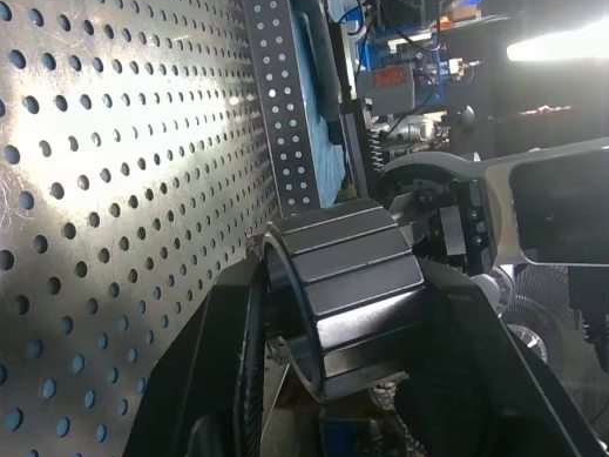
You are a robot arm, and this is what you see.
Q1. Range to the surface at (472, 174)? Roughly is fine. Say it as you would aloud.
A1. Twenty centimetres

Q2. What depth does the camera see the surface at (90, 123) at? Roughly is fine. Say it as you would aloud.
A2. Eighteen centimetres

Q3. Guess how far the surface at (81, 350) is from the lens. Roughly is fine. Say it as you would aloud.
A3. Sixteen centimetres

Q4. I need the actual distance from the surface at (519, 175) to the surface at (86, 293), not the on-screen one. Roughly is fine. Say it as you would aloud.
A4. Seventeen centimetres

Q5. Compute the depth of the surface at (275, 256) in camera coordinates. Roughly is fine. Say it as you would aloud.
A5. Nine centimetres

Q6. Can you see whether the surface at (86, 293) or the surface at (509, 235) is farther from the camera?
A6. The surface at (509, 235)

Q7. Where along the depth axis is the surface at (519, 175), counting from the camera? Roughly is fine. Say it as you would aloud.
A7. Nineteen centimetres

